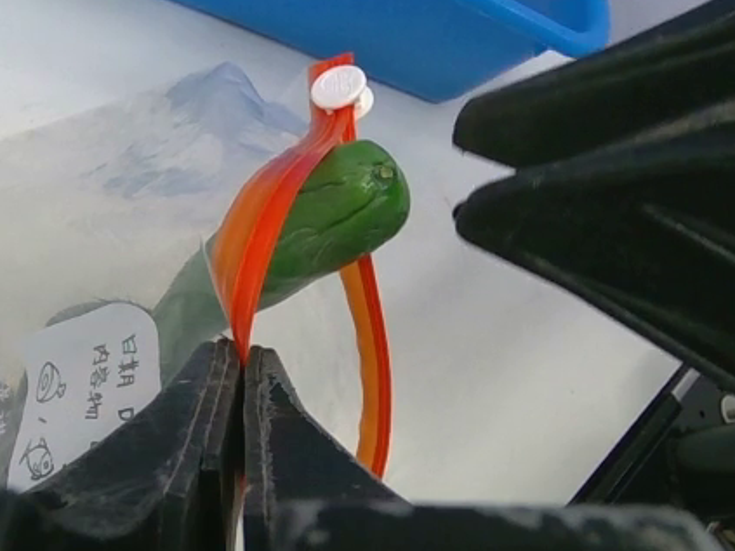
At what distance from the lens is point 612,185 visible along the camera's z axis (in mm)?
155

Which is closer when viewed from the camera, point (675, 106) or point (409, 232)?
point (675, 106)

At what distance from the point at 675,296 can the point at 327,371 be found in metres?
0.298

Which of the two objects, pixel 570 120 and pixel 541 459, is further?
pixel 541 459

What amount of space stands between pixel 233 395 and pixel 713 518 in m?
0.535

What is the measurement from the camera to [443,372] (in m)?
0.497

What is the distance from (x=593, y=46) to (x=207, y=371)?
441 millimetres

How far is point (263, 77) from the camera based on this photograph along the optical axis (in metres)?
0.495

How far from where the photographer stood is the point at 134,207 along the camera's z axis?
0.414 metres

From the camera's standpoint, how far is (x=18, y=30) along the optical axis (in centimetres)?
40.7

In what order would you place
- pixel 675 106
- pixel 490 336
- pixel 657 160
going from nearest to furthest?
1. pixel 657 160
2. pixel 675 106
3. pixel 490 336

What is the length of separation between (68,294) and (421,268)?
0.237 metres

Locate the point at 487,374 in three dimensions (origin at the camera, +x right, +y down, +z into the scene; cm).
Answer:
(7.8, 6.6, 51.7)

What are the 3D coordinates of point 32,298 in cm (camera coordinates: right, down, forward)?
(-17.0, 1.1, 36.4)

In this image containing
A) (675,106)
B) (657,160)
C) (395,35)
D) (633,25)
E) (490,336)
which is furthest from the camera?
(633,25)

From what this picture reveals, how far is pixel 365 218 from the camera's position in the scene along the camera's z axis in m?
0.181

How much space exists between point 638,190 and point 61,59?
36.4cm

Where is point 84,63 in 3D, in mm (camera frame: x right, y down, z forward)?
(-166, -124, 423)

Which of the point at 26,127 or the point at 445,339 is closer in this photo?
the point at 26,127

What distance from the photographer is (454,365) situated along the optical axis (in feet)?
1.655

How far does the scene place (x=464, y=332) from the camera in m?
0.520

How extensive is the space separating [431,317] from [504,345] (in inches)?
2.47

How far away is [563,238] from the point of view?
0.164 metres
